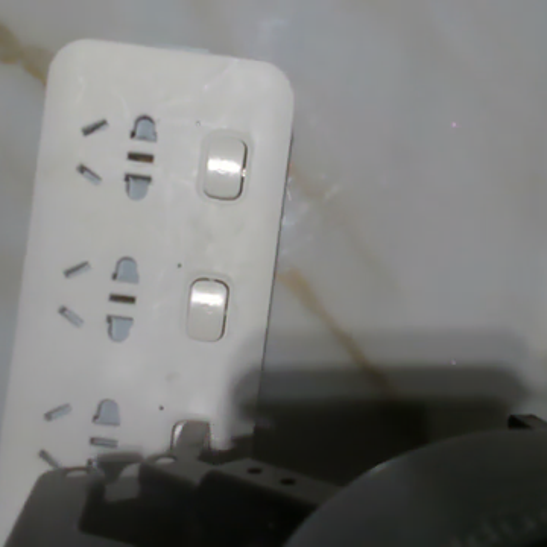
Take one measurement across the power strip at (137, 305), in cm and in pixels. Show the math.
Actual size ≈ 7.2 cm
Edges: (22, 290), (266, 322)
Size in the image = sqrt((266 - 22)^2 + (322 - 290)^2) = 246 px
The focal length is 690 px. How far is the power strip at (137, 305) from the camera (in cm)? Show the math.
Distance from the camera = focal length * actual size / size in the image = 690 * 7.2 / 246 = 20.2 cm
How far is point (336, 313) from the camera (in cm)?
23.1
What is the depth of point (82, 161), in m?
0.20
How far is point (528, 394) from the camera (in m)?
0.23
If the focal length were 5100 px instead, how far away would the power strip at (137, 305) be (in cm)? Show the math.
Distance from the camera = focal length * actual size / size in the image = 5100 * 7.2 / 246 = 149.3 cm
